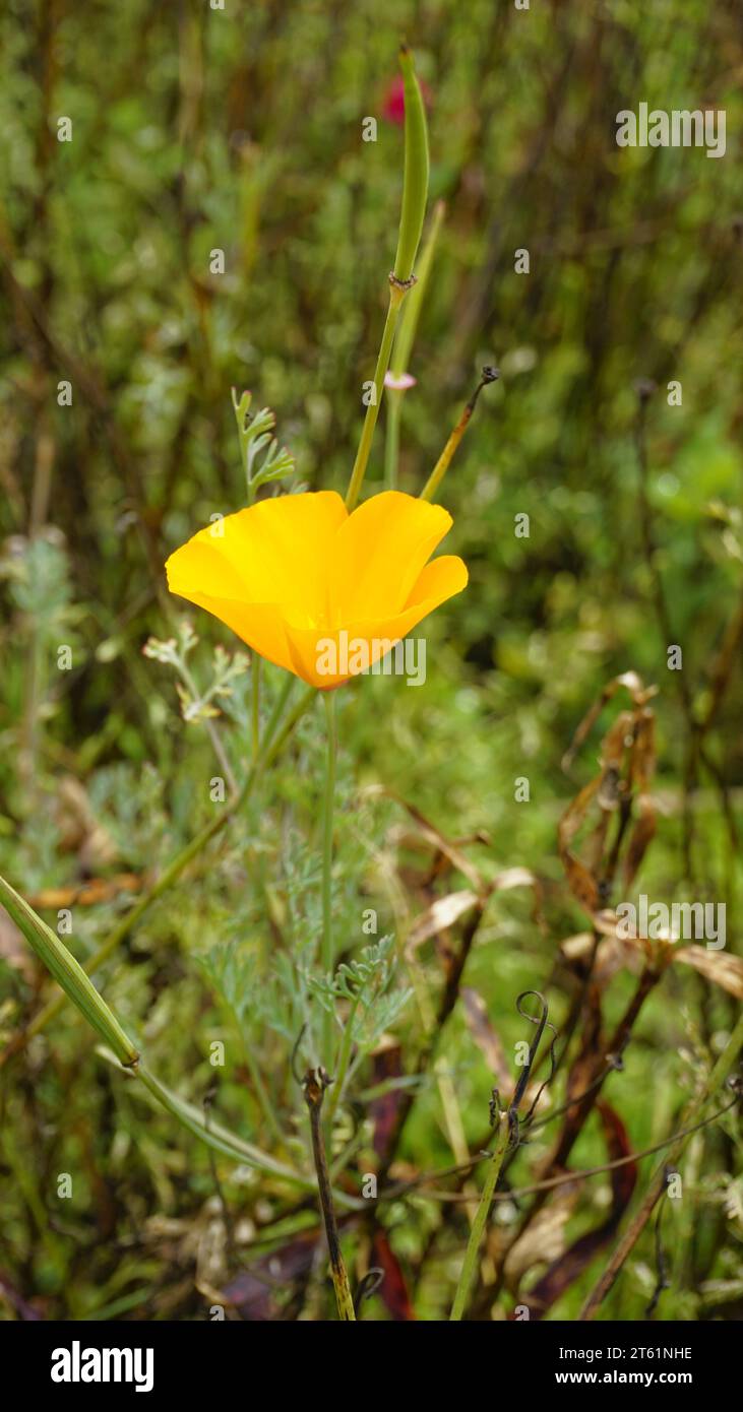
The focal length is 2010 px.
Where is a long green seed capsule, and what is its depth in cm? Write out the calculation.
Position in the image: (412, 173)
Opposite edges: (403, 282), (406, 46)
Size in pixels = √((406 - 403)² + (282 - 46)²) = 236 px
Physical size ≈ 4.5 cm
Depth = focal length × physical size / size in pixels = 2010 × 4.5 / 236 = 38.3 cm
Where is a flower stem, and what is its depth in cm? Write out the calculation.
Position in the image: (329, 865)
Opposite edges: (329, 691), (329, 1064)
Size in pixels = 1064 - 691 = 373 px
Physical size ≈ 8.3 cm
Depth = focal length × physical size / size in pixels = 2010 × 8.3 / 373 = 44.7 cm
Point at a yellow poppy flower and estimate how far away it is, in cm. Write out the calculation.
Position in the image: (321, 578)
Opposite edges: (169, 586), (465, 569)
Size in pixels = √((465 - 169)² + (586 - 569)²) = 296 px
Physical size ≈ 6.4 cm
Depth = focal length × physical size / size in pixels = 2010 × 6.4 / 296 = 43.5 cm
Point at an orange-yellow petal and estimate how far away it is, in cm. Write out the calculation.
Position in the image: (370, 630)
Opposite edges: (297, 674), (467, 572)
Size in pixels = √((467 - 297)² + (674 - 572)²) = 198 px
Physical size ≈ 4.0 cm
Depth = focal length × physical size / size in pixels = 2010 × 4.0 / 198 = 40.6 cm
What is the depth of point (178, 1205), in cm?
57.2
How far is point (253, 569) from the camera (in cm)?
43.5
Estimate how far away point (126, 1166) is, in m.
0.593
